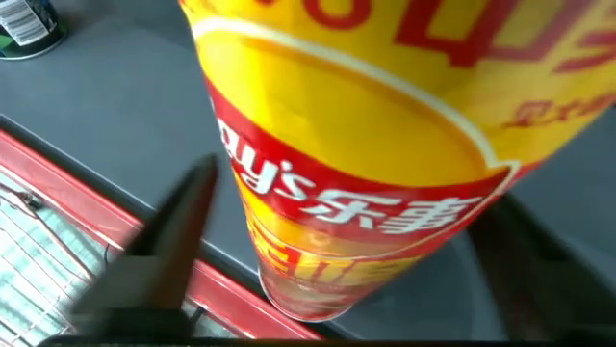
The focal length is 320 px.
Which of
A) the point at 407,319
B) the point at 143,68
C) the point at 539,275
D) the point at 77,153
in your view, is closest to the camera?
the point at 539,275

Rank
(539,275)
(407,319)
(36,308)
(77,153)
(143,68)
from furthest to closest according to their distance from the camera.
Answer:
(36,308) > (143,68) > (77,153) > (407,319) > (539,275)

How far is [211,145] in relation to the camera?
242 mm

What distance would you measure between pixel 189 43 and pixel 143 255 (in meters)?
0.275

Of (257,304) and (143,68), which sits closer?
(257,304)

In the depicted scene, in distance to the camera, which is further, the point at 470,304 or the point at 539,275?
the point at 470,304

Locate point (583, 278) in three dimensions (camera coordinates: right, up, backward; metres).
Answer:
(0.063, -0.024, -0.073)

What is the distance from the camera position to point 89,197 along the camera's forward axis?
0.223 meters

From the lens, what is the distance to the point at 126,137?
240 mm

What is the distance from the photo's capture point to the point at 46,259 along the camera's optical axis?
3.530 ft

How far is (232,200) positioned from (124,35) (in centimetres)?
21.0

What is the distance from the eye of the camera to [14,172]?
241 mm

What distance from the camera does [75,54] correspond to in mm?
280

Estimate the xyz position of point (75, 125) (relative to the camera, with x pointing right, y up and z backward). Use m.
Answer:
(-0.179, 0.038, -0.241)

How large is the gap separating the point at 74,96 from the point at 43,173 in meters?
0.067

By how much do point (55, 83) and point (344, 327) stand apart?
0.965 feet

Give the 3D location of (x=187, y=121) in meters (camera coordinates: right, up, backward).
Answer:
(-0.097, 0.042, -0.253)

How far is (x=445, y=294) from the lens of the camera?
0.198 metres

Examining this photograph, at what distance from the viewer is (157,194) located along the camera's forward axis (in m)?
0.217

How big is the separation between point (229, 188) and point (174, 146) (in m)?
0.057

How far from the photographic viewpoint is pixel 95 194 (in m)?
0.221

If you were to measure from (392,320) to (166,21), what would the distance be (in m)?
0.332
